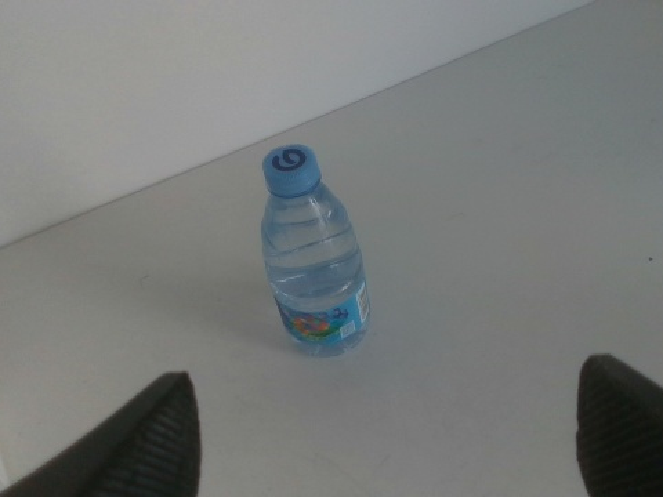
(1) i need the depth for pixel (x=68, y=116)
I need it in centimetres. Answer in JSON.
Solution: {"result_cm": 56.1}
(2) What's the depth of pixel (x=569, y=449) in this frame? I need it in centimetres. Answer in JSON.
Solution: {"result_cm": 38.0}
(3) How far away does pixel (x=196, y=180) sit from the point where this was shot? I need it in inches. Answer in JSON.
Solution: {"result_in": 25.3}
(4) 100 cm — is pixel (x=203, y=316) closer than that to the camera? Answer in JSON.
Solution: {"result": true}
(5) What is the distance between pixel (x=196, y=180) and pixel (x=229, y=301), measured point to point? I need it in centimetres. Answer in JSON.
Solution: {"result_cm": 17.4}
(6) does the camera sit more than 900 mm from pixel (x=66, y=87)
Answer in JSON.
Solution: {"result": false}
